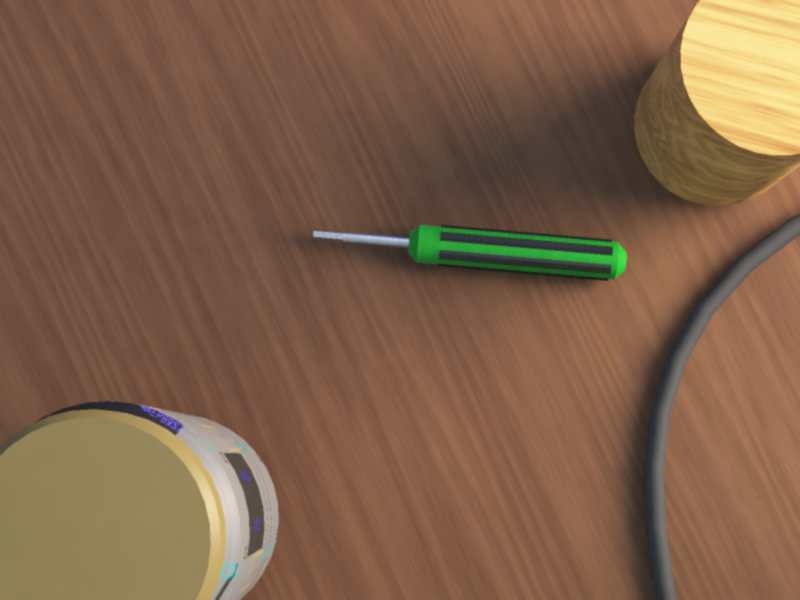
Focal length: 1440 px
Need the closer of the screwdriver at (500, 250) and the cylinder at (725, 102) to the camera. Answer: cylinder
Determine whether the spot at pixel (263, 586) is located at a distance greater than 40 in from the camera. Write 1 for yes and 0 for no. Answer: 0
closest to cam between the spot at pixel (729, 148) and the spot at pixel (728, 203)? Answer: spot at pixel (729, 148)
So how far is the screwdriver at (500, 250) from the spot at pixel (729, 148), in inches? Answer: 3
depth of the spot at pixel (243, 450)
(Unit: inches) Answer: 17
